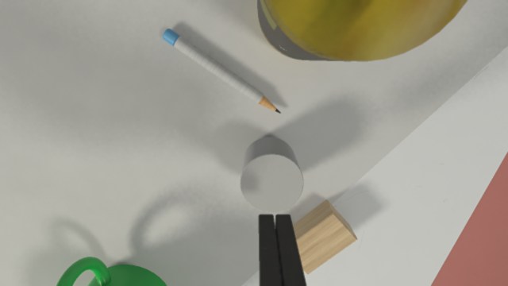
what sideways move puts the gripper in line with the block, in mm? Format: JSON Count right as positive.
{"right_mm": 41}
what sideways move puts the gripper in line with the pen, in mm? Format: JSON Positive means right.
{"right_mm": -39}
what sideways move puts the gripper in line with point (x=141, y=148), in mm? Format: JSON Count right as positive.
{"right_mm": -103}
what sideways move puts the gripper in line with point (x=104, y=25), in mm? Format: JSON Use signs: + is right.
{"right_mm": -120}
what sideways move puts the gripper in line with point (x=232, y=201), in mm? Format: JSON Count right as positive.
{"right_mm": -30}
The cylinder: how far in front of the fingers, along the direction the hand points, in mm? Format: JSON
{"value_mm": 31}
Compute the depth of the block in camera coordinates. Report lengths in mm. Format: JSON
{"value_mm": 228}
